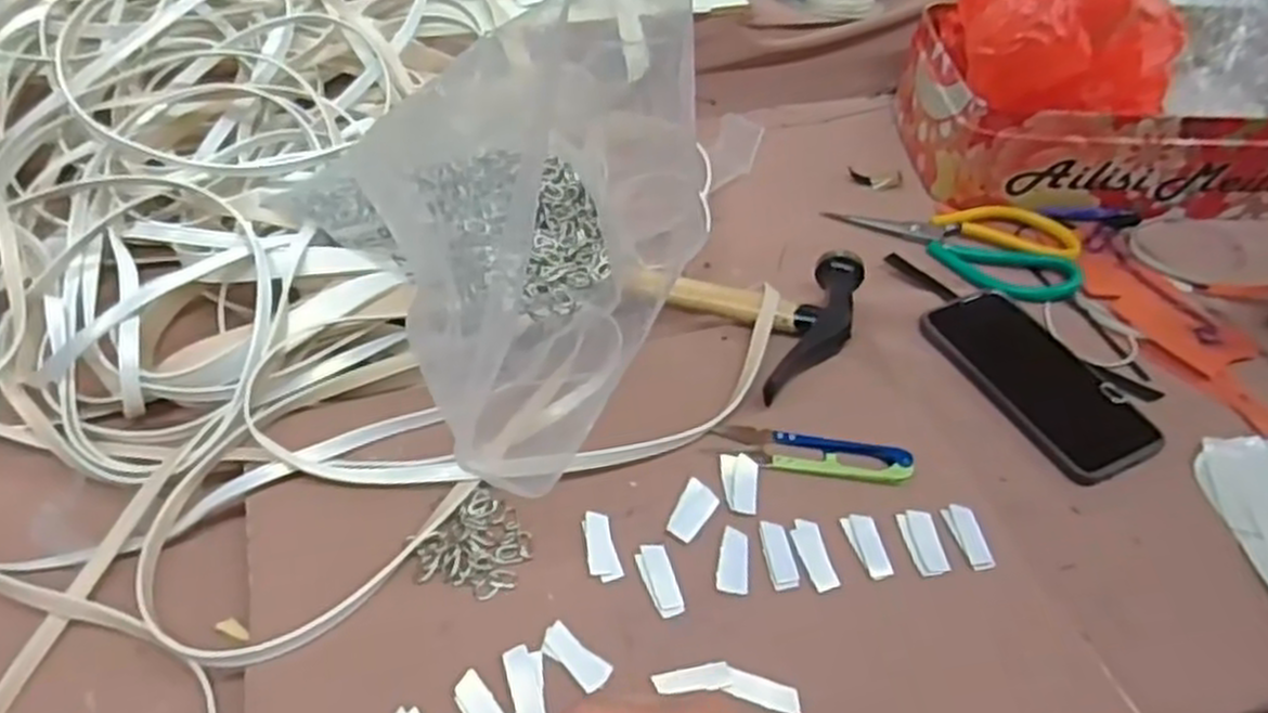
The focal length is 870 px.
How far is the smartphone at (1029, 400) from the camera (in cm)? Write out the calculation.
Edge pixels: (950, 303), (1127, 470)
Physical size across the view ≈ 16.5 cm
Size in pixels = sqrt((1127 - 950)^2 + (470 - 303)^2) = 243 px
Depth = focal length * physical size / size in pixels = 870 * 16.5 / 243 = 59.1 cm
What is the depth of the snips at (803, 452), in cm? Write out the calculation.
Edge pixels: (717, 435), (915, 463)
Physical size across the view ≈ 11.8 cm
Size in pixels = sqrt((915 - 717)^2 + (463 - 435)^2) = 200 px
Depth = focal length * physical size / size in pixels = 870 * 11.8 / 200 = 51.3 cm
